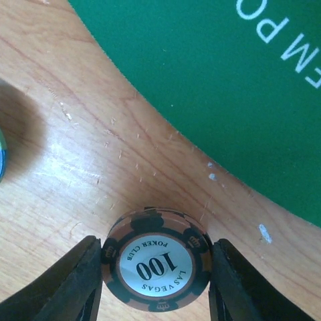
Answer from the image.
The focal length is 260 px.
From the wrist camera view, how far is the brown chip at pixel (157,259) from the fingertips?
0.004 m.
